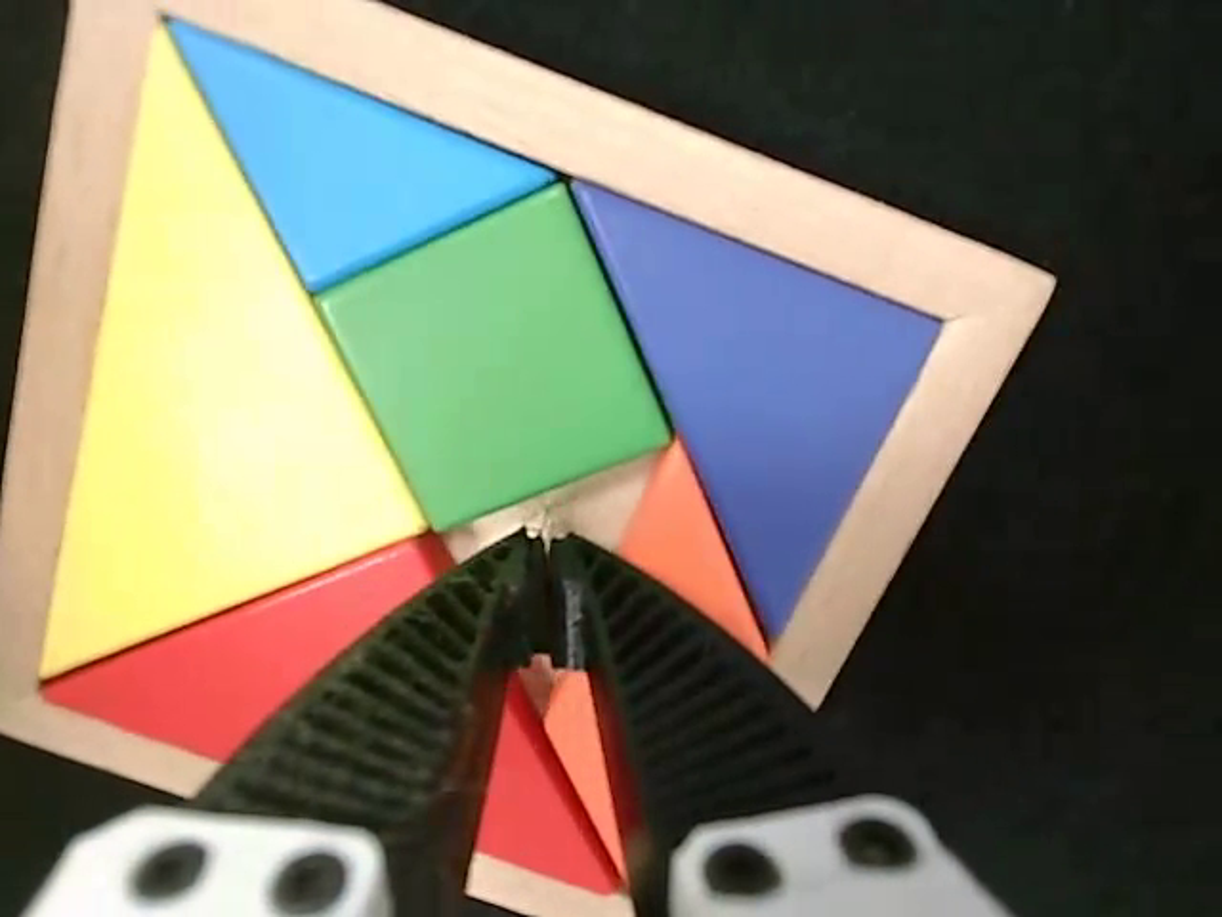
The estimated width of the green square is 3.6 cm.
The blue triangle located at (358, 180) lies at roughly 11.1 cm from the camera.
